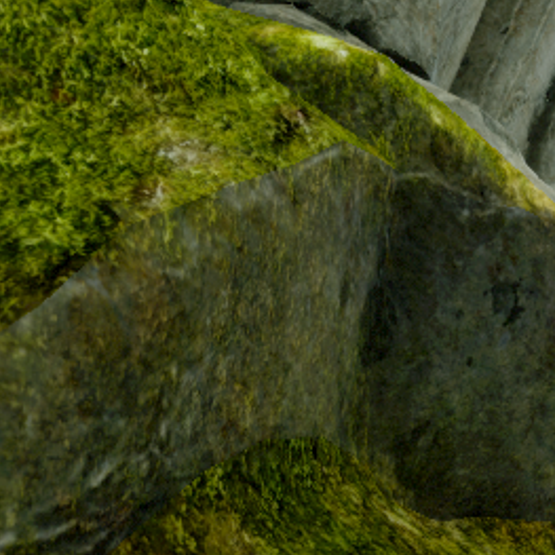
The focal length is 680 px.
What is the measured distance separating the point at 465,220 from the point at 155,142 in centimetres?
118

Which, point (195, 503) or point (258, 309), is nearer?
point (195, 503)

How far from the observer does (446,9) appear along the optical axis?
934 centimetres

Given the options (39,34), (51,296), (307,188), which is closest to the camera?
(51,296)

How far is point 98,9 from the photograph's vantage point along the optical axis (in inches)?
55.5

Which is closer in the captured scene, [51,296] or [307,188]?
[51,296]

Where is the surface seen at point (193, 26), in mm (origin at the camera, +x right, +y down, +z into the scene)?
(-150, -487, 1578)

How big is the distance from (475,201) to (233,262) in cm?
119

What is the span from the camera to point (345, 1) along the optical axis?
24.7 ft

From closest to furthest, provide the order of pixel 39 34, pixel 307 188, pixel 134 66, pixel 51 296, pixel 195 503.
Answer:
pixel 51 296 → pixel 195 503 → pixel 39 34 → pixel 134 66 → pixel 307 188

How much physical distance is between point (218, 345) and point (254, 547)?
36 centimetres

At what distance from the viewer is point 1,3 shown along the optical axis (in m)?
1.29

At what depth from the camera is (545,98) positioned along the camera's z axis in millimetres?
14222

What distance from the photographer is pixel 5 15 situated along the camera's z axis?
1.28m

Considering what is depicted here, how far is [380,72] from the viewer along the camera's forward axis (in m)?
2.15

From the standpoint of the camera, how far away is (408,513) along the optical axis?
1.90 m

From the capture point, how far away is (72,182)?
1.09 meters

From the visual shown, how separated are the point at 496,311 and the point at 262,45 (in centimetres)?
105

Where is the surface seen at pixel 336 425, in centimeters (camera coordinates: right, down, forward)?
(16, 40, 176)

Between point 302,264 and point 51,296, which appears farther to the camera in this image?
point 302,264

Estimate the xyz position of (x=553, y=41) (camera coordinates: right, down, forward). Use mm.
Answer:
(5115, -4202, 12817)

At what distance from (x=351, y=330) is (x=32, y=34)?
0.93 meters

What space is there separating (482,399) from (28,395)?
1.65 metres
